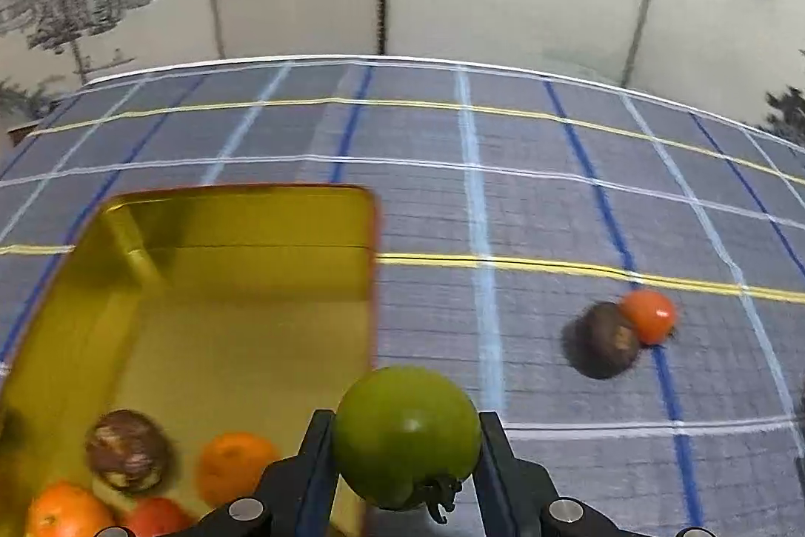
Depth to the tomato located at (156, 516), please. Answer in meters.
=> ~0.147 meters
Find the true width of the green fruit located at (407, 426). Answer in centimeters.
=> ~3.4 centimeters
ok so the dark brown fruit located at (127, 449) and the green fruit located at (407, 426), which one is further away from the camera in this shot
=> The dark brown fruit
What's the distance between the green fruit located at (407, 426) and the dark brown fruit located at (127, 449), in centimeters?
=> ~14.6 centimeters
